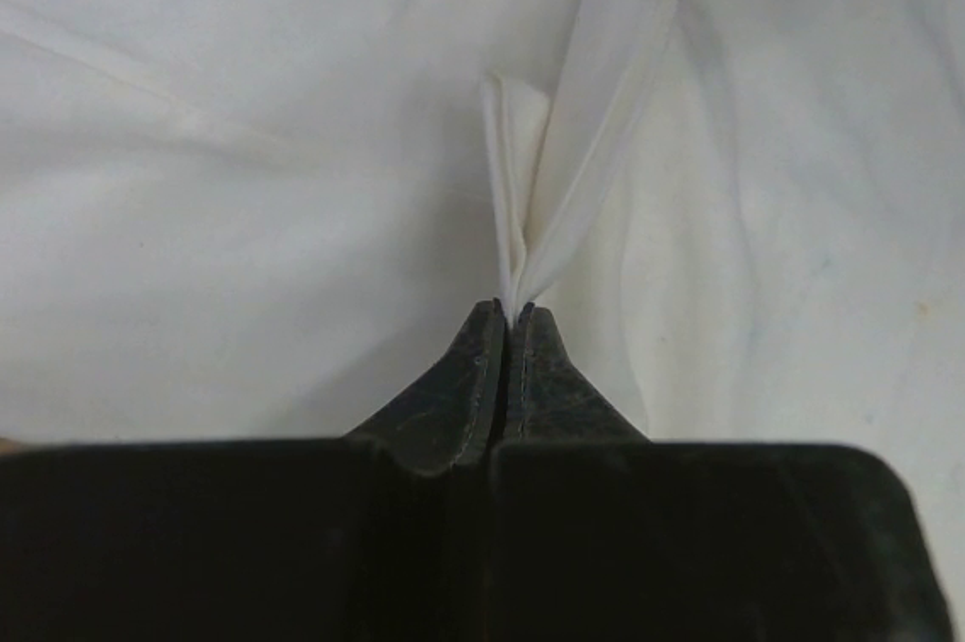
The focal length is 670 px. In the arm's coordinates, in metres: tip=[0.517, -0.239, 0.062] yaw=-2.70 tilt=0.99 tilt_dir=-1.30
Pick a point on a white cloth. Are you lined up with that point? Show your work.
White cloth: pixel (252, 22)
Where the gripper would land if lowered straight down: (486, 312)
Gap right in the image ≈ -0.063 m
Gap up in the image ≈ 0.076 m
Image right, in the arm's axes = (cos(yaw), sin(yaw)) = (cos(-2.70), sin(-2.70)) = (-0.904, -0.427)
Image up, in the arm's axes = (-sin(yaw), cos(yaw)) = (0.427, -0.904)
Move = gap right × image right + gap up × image up = -0.063 × (-0.904, -0.427) + 0.076 × (0.427, -0.904) = (0.089, -0.042) m
New position = tip + move = (0.517, -0.239) + (0.089, -0.042) = (0.606, -0.281) m
Length of the move = √(0.089² + (-0.042)²) = 0.098 m
Lined up (within 0.02 m)? 0.098 ≥ 0.02, so no
